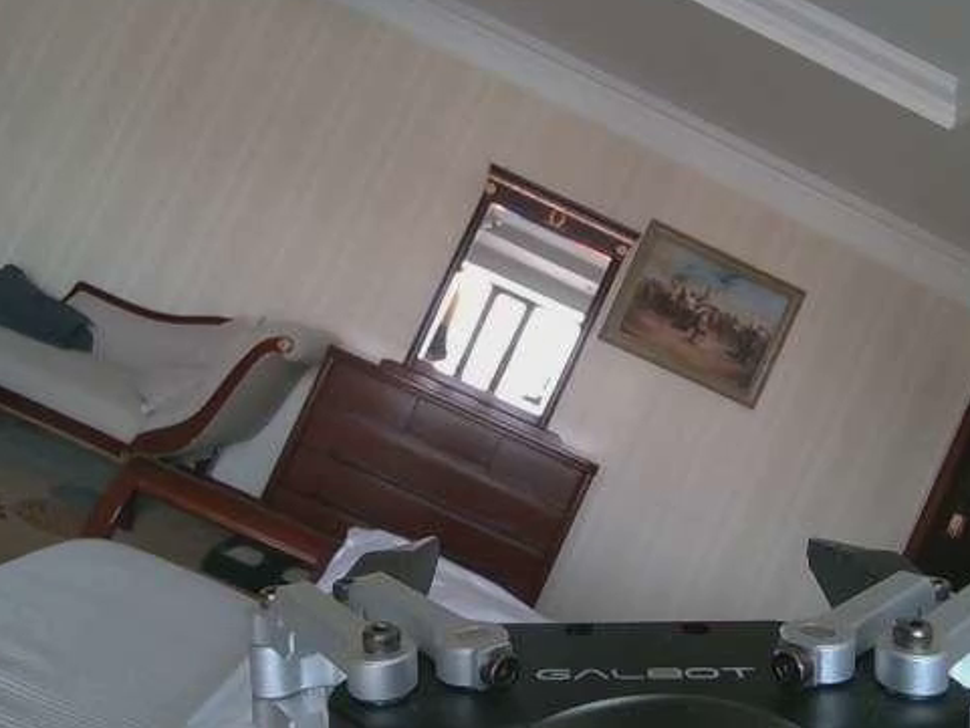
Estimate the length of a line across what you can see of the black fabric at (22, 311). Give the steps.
Real size ~ 19.5 cm
Edges: (14, 329), (34, 285)
Size in pixels = sqrt((34 - 14)**2 + (329 - 285)**2) = 48 px
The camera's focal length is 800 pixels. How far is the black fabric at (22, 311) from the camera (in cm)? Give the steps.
Distance = focal length * real size / size in pixels = 800 * 19.5 / 48 = 325.0 cm
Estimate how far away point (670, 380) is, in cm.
364.0
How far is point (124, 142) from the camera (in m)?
3.437
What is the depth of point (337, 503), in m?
3.062
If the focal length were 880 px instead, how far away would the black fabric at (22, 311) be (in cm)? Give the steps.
Distance = focal length * real size / size in pixels = 880 * 19.5 / 48 = 357.5 cm
